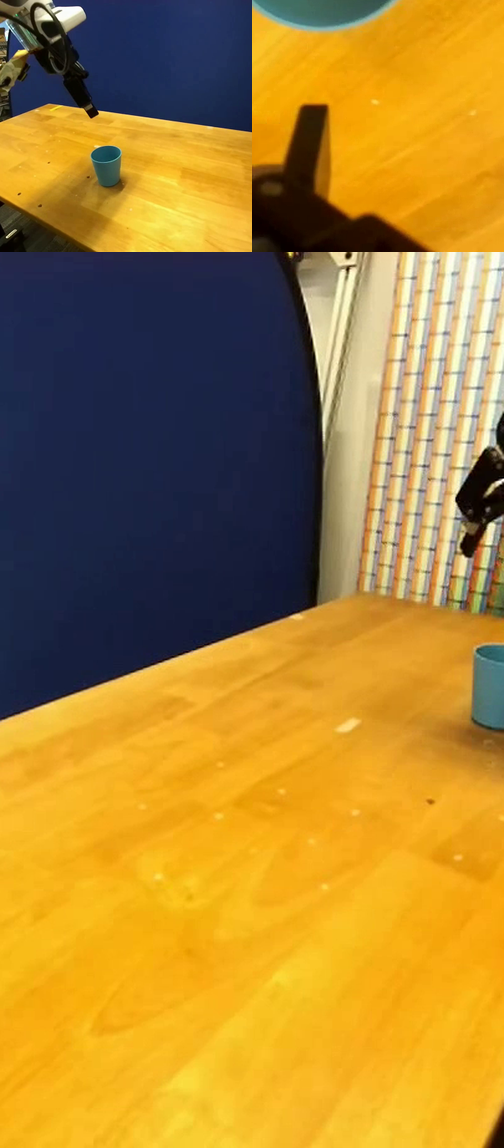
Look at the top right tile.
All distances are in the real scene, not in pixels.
[INFO] point x=388, y=14 to point x=354, y=210 dist: 20.3 cm
[INFO] point x=259, y=51 camera depth: 37.1 cm
[INFO] estimated depth of point x=492, y=64: 40.1 cm
[INFO] point x=256, y=58 to point x=492, y=64 dist: 15.3 cm
